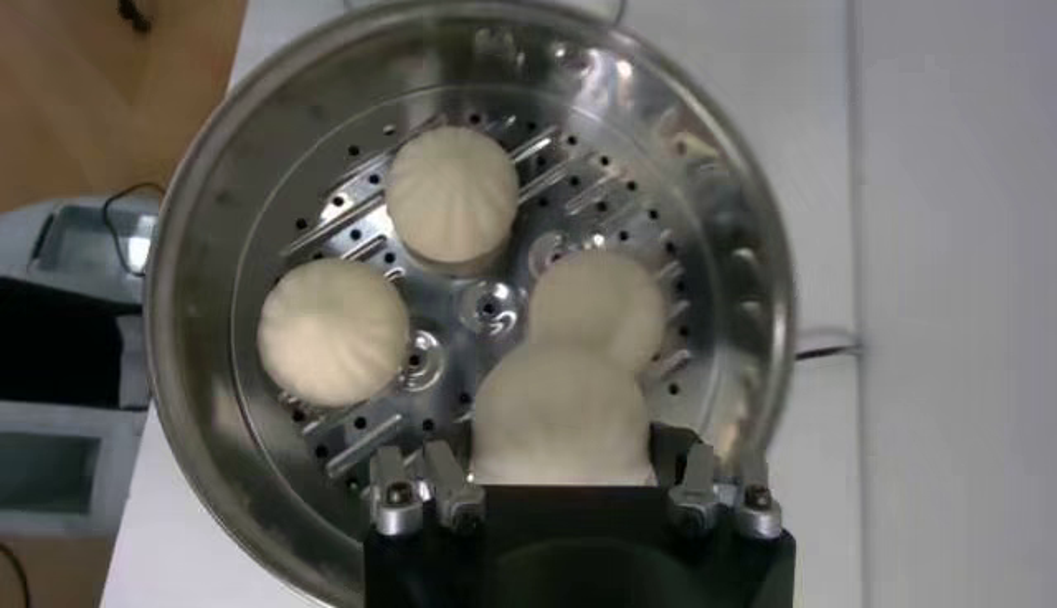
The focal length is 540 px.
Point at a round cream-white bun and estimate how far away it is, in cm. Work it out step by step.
Location: (332, 329)
Opposite edges: (258, 332), (408, 332)
Apparent size = 408 - 258 = 150 px
Actual size ≈ 7.2 cm
Distance from the camera = focal length · actual size / apparent size = 540 · 7.2 / 150 = 25.9 cm
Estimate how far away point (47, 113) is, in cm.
117.5
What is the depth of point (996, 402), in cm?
36.7
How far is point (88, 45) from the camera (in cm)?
120.8
